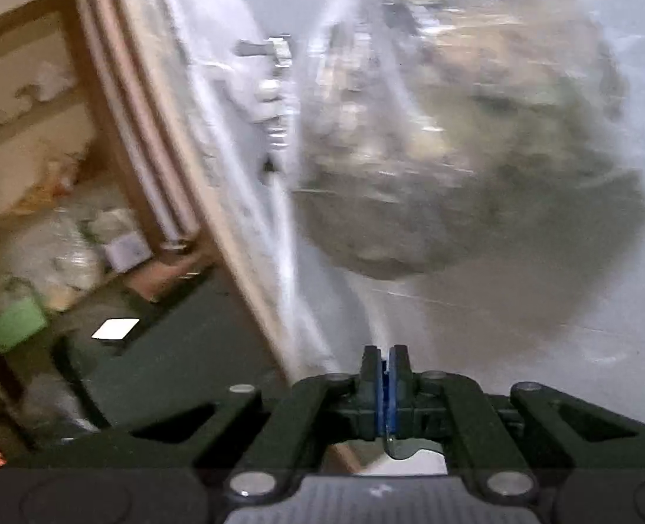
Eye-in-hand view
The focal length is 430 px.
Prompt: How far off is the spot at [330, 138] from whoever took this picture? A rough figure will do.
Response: It's roughly 25 centimeters from the lens.

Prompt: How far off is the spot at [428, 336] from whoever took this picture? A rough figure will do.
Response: It's roughly 56 centimeters from the lens.

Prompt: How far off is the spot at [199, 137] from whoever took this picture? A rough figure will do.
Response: It's roughly 60 centimeters from the lens.

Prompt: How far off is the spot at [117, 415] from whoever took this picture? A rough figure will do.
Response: It's roughly 81 centimeters from the lens.

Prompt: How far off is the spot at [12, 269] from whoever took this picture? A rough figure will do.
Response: It's roughly 139 centimeters from the lens.

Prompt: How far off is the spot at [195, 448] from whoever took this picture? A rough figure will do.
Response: It's roughly 7 centimeters from the lens.

